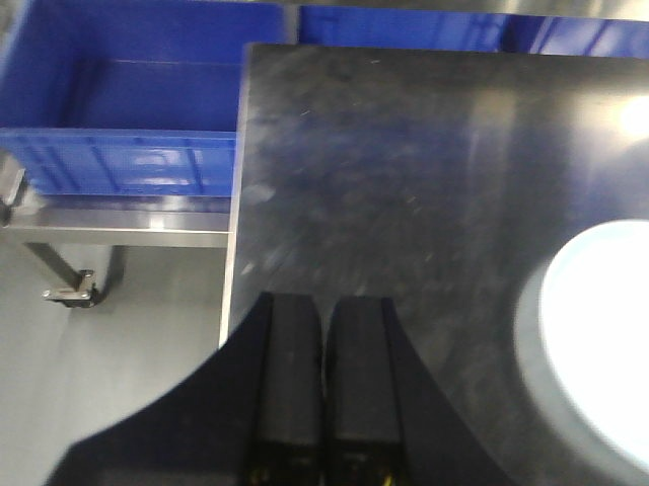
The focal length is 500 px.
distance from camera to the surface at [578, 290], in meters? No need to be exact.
The depth is 0.35 meters.

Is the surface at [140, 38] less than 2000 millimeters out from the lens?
yes

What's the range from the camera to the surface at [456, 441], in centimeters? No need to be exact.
Maybe 7 centimeters.

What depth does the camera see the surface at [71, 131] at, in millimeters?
The depth is 716 millimeters.

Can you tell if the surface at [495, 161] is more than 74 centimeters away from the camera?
no

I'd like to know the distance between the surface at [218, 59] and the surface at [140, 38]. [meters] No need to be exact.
I'd say 0.15 meters.

